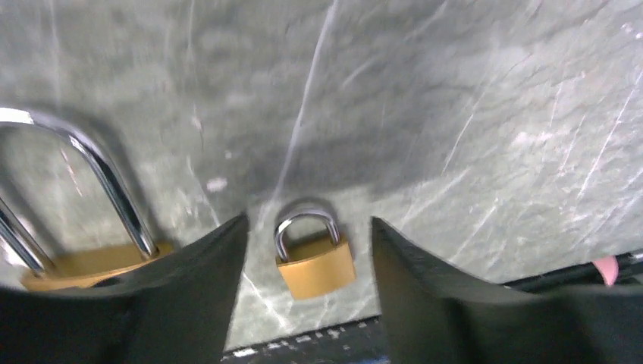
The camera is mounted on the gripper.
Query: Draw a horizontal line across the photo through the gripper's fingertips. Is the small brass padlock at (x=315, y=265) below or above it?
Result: below
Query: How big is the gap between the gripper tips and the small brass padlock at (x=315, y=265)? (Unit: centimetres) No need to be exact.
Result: 3 centimetres
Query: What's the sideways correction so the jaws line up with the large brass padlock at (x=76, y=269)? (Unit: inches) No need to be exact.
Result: 4 inches left
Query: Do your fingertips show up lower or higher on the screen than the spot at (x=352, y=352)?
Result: higher
